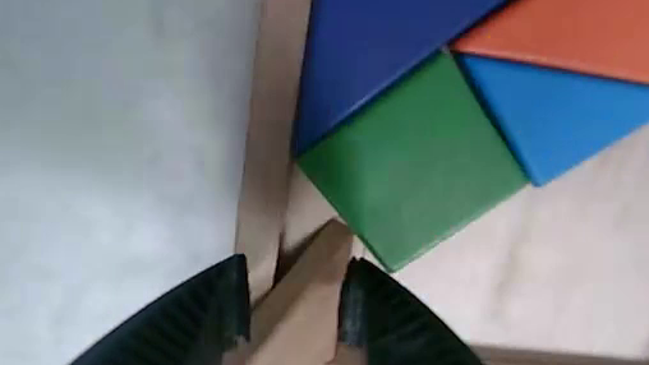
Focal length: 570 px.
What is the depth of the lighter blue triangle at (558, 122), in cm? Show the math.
Physical size ≈ 2.1 cm
Edges: (548, 181), (567, 72)
Size in pixels = √((567 − 548)² + (181 − 72)²) = 111 px
Depth = focal length × physical size ÷ size in pixels = 570 × 2.1 ÷ 111 = 10.8 cm
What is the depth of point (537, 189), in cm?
13.8
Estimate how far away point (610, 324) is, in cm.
15.4
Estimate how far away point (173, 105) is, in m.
0.12
